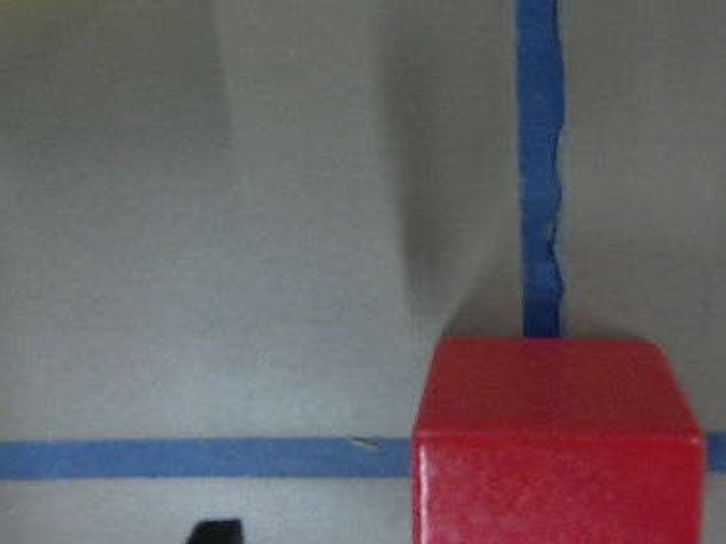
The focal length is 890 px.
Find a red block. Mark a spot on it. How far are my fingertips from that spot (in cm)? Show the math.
Where the fingertips would meet: at (508, 533), depth ≈ 16.0 cm
Red block: at (560, 451), depth ≈ 15.0 cm
Ahead = object depth - fingertip depth = 15.0 - 16.0 = -1.0 cm
Right of the fingertips ≈ 0.8 cm
Down from the fingertips ≈ -1.7 cm
Straight-line distance = sqrt(ahead^2 + right^2 + down^2) = sqrt((-1.0)^2 + 0.8^2 + (-1.7)^2) = 2.1 cm
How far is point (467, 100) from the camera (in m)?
0.186
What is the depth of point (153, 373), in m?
0.204
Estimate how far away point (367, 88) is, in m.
0.187
